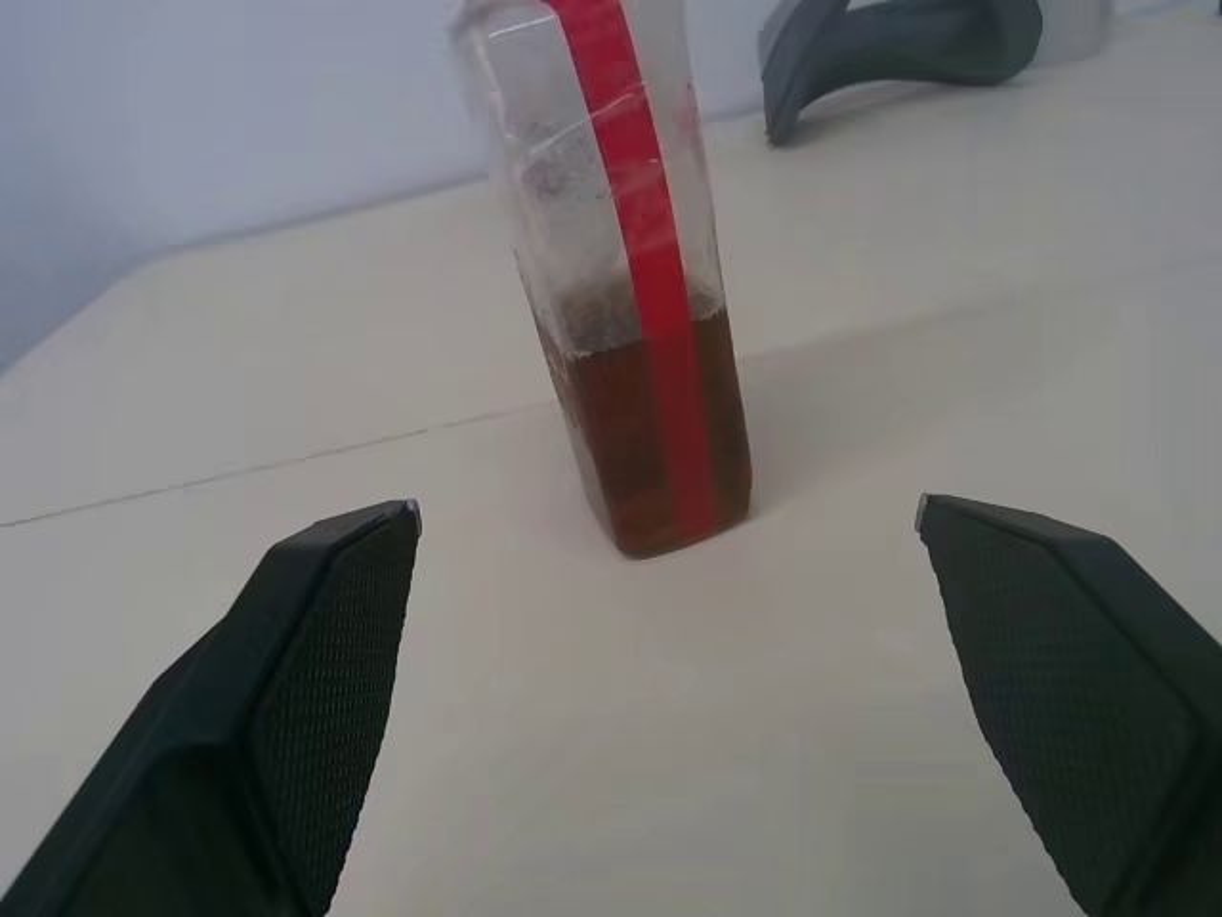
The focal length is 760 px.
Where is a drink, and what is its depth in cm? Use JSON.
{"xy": [652, 430], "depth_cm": 19.8}
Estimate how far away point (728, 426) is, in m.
0.204
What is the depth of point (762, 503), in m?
0.224
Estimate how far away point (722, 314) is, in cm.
19.1
